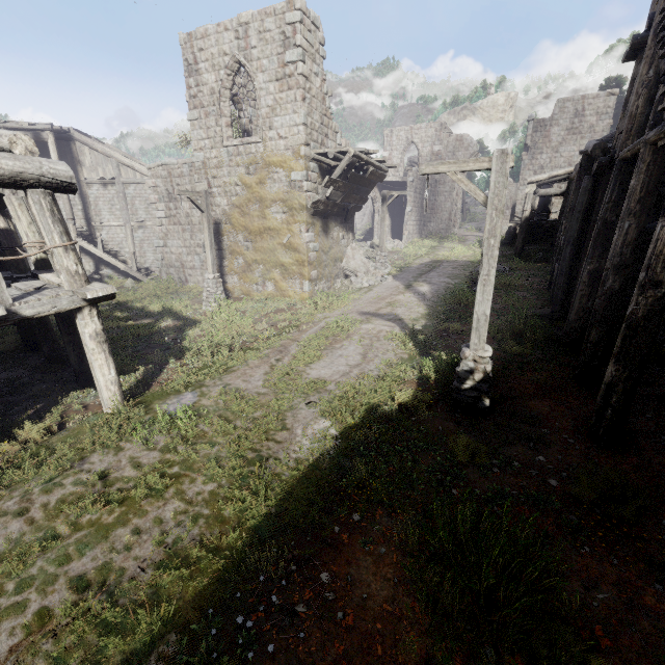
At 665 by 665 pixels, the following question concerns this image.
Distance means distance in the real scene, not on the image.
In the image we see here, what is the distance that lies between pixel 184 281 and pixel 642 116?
2051cm

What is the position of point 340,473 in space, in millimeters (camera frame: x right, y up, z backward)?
(122, -2203, -5203)

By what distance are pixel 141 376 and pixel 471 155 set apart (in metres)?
34.1

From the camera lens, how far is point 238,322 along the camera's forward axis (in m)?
12.5

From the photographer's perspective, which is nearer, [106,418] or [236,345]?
[106,418]

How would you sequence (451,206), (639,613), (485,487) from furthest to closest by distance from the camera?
(451,206) > (485,487) > (639,613)

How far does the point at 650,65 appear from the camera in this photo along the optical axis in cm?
730

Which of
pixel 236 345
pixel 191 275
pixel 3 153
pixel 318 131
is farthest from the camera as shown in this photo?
pixel 191 275

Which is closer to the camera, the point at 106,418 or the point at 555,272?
the point at 106,418

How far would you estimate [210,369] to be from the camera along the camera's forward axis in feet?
29.0

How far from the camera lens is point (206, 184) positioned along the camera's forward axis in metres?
16.0

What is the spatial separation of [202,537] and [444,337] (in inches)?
348

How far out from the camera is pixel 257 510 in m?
4.43

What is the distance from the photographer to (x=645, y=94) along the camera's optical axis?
24.4 ft

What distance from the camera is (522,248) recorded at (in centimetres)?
2223

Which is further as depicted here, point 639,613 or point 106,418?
point 106,418

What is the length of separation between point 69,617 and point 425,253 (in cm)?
2696

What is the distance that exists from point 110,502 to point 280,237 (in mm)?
12491

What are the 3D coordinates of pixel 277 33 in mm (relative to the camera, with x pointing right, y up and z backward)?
(-2096, 11476, -12773)

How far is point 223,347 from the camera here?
1044 centimetres

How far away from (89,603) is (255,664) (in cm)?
178

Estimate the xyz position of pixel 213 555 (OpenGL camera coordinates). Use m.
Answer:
(-1.40, -2.62, -3.91)

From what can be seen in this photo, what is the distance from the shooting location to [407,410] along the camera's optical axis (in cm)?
689
